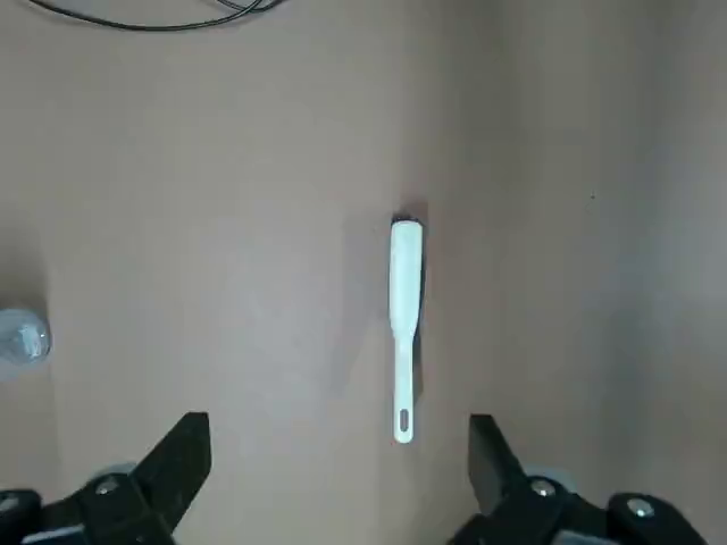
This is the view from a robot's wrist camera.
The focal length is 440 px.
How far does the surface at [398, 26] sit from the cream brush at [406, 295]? Straight line: 0.347 m.
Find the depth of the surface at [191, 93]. Somewhere near 0.576 m.
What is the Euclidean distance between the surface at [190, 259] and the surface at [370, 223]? The distance is about 0.253 m.
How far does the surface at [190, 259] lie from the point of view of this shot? Somewhere near 0.604 m.
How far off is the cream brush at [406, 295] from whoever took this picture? It's 0.551 m away.
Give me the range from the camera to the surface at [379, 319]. Maybe 0.614 m.
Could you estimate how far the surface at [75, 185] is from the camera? The camera is 0.591 m from the surface at [75, 185].
